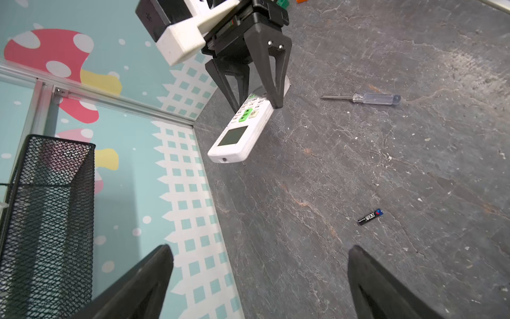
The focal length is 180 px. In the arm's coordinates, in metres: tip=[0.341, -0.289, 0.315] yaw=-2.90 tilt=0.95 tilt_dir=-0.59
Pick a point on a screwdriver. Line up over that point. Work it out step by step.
Screwdriver: pixel (367, 99)
Spot straight below the gripper: (373, 209)
Gap right in the picture: about 0.011 m (measured in the arm's xy plane; from this camera angle, the point appears left of the landing spot)
Gap up in the picture: about 0.189 m
Picture right, in the arm's axes = (cos(yaw), sin(yaw)) = (cos(-2.90), sin(-2.90)) = (-0.971, -0.239)
Picture up, in the arm's axes = (-sin(yaw), cos(yaw)) = (0.239, -0.971)
Move = gap right * picture right + gap up * picture up = 0.011 * (-0.971, -0.239) + 0.189 * (0.239, -0.971) = (0.034, -0.186) m
New position = tip + move = (0.341, -0.289) + (0.034, -0.186) = (0.375, -0.475) m
Distance to move = sqrt(0.034^2 + (-0.186)^2) = 0.189 m
Already lined up (within 0.02 m)? 0.189 >= 0.02, so no
